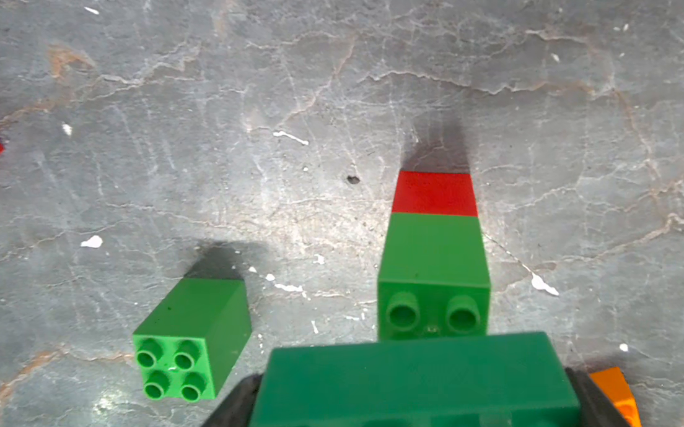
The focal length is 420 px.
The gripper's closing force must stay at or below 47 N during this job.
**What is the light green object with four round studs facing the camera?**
It is a toy building brick.

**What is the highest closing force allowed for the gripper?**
47 N

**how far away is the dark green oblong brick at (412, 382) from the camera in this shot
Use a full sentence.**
Along the camera's viewing axis, the dark green oblong brick at (412, 382) is 8.6 cm out.

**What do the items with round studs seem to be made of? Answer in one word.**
Plastic

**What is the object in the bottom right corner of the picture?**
It is an orange toy brick, only partly in view.

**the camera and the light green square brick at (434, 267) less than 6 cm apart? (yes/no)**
No.

